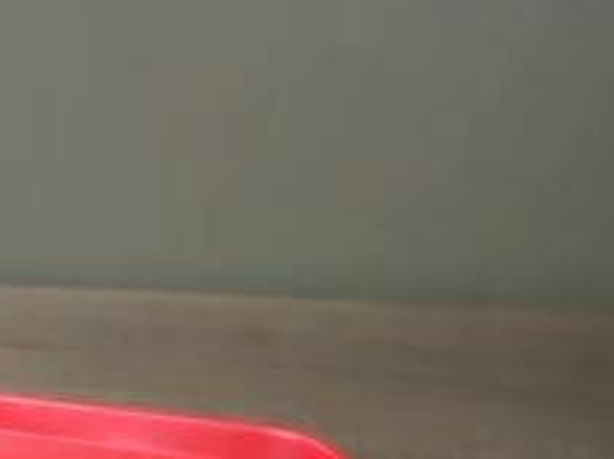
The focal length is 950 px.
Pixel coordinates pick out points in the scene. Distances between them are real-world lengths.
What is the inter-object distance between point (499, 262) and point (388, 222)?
7.5 centimetres

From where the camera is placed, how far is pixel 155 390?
519 millimetres

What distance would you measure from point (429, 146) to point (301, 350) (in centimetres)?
15.1

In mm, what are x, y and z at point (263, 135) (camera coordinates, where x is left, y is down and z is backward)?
(30, -59, -614)

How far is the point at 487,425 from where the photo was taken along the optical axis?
0.493 meters

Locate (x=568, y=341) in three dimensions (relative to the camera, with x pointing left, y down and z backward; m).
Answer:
(-0.151, 0.067, -0.586)

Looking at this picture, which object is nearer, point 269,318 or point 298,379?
point 298,379

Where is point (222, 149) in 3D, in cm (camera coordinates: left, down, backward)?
(5.7, -5.1, -61.8)

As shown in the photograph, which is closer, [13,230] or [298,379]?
[298,379]

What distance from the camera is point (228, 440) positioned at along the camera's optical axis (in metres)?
0.453

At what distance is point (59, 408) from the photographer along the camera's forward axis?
467 millimetres

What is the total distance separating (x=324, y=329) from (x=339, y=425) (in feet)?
0.375

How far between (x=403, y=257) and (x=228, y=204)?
119 millimetres

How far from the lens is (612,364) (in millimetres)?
559

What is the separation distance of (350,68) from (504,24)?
90mm

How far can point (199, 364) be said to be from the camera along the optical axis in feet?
1.805

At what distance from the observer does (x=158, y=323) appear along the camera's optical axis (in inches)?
23.66

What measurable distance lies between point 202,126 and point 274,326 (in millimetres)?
137

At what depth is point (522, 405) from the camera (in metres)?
0.514

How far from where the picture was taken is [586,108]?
1.966ft
